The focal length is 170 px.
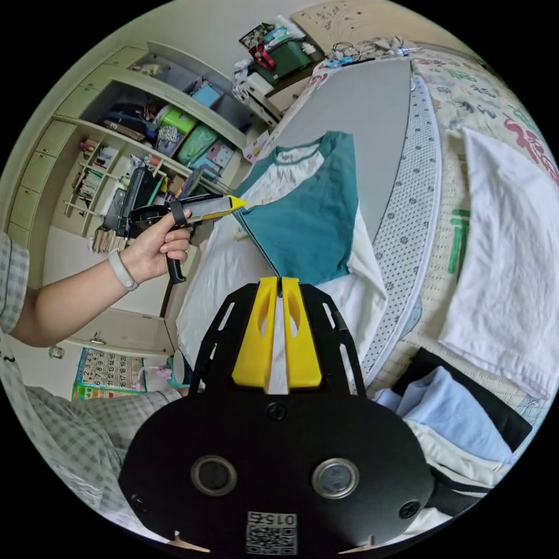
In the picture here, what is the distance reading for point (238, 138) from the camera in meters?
1.538

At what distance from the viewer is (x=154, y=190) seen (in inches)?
53.27

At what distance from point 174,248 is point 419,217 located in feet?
1.170

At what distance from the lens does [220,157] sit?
166.7 centimetres

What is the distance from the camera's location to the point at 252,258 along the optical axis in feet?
1.163

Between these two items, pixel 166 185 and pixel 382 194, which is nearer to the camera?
pixel 382 194

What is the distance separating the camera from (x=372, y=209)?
0.711ft

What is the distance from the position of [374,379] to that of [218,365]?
0.202m

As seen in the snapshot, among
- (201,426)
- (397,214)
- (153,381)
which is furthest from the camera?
(153,381)

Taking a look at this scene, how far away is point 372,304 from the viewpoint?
0.188m

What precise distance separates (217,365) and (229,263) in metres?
0.374

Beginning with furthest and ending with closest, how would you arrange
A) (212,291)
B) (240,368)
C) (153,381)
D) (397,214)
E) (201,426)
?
(153,381) > (212,291) > (397,214) > (240,368) > (201,426)

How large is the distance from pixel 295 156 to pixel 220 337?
1.482 feet

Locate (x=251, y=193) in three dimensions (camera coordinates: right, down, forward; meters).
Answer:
(-0.079, -0.245, 0.445)

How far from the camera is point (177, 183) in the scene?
1.491 m

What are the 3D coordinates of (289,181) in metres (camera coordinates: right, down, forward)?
(0.024, -0.222, 0.349)

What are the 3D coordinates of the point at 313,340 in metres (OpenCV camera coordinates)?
(0.016, 0.028, 0.074)

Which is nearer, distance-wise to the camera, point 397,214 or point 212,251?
point 397,214

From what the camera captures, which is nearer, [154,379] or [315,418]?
[315,418]

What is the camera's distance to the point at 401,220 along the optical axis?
0.620ft

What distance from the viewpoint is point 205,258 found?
1.713 ft

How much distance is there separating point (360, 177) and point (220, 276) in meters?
0.383

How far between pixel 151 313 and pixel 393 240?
115.19 inches
